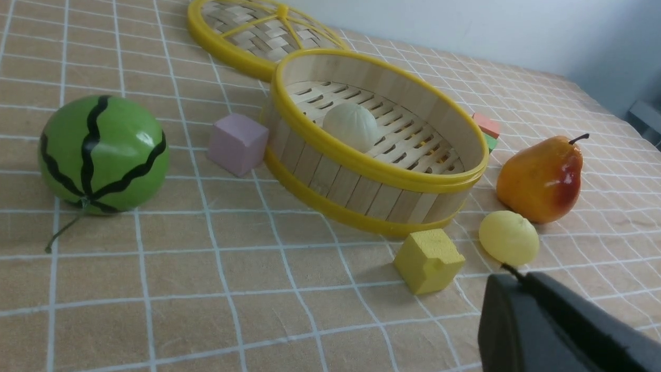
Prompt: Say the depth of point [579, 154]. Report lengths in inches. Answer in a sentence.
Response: Point [579, 154] appears at a camera distance of 19.0 inches.

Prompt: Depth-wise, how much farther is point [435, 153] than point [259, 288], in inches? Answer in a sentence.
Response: Point [435, 153] is farther from the camera than point [259, 288] by 7.3 inches.

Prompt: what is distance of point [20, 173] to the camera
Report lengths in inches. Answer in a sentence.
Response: Relative to the camera, point [20, 173] sits at a depth of 12.7 inches.

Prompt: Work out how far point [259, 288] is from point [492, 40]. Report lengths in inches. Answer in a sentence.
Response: Point [259, 288] and point [492, 40] are 32.6 inches apart.

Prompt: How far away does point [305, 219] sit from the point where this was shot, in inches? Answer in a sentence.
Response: Point [305, 219] is at a depth of 15.3 inches.

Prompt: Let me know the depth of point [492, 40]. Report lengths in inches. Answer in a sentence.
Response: Point [492, 40] has a depth from the camera of 37.9 inches.

